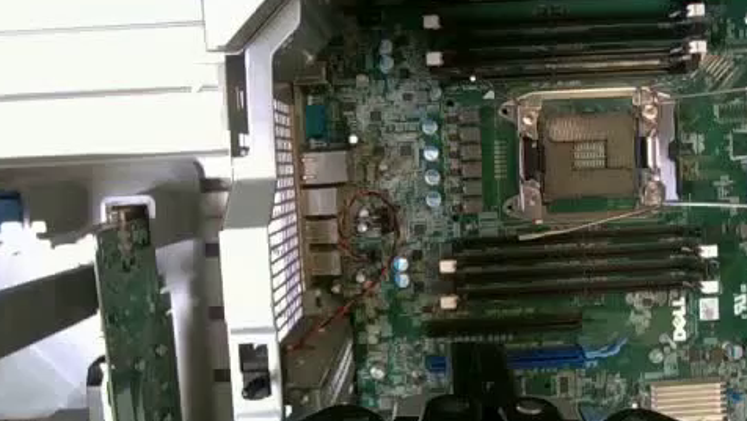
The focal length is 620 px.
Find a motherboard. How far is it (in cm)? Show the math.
Position in the image: (537, 179)
Opposite edges: (561, 1), (565, 403)
Size in the image = √((565 - 561)² + (403 - 1)²) = 402 px
Physical size ≈ 23.6 cm
Depth = focal length × physical size / size in the image = 620 × 23.6 / 402 = 36.4 cm
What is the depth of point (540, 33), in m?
0.355
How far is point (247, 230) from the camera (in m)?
0.208
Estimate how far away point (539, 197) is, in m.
0.354
